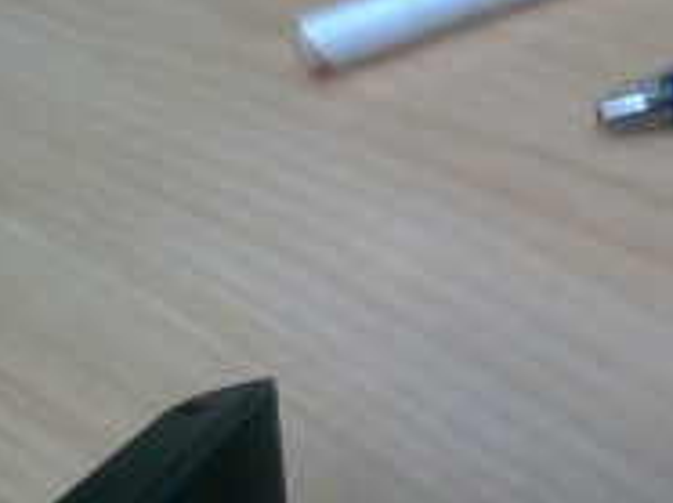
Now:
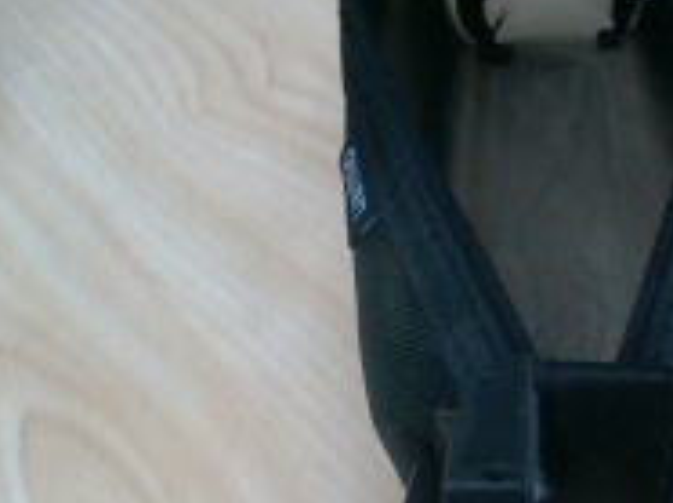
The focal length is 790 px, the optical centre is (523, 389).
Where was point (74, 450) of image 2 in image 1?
out of view
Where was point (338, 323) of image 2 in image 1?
out of view
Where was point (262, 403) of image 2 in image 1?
out of view
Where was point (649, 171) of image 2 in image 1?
out of view
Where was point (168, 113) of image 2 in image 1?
out of view
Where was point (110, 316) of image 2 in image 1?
out of view
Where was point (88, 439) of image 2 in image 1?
out of view
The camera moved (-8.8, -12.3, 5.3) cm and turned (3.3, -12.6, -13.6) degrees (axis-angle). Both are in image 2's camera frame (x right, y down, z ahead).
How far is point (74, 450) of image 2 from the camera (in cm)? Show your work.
Same point in image 1: out of view, so can't triangulate
Depth ≈ 19.0 cm
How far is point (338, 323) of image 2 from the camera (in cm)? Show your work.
Same point in image 1: out of view, so can't triangulate
Depth ≈ 20.7 cm
